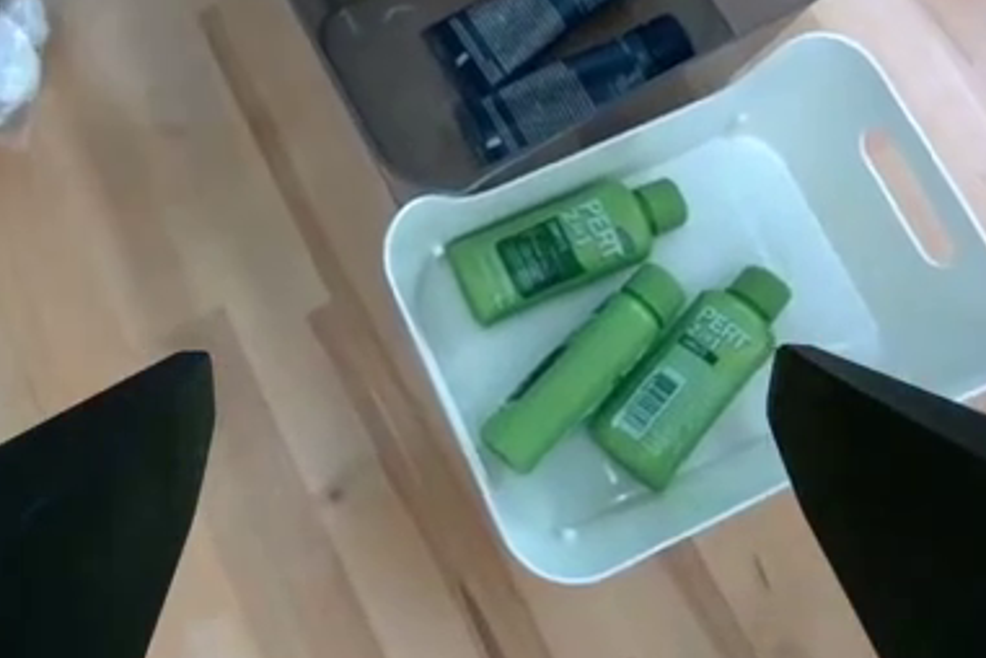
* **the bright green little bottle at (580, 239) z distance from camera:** 34.2 cm
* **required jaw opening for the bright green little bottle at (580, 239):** 3.6 cm
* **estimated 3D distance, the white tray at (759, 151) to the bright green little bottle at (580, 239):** 10.2 cm
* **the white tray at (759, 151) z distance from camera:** 37.8 cm
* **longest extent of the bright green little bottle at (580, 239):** 10.0 cm
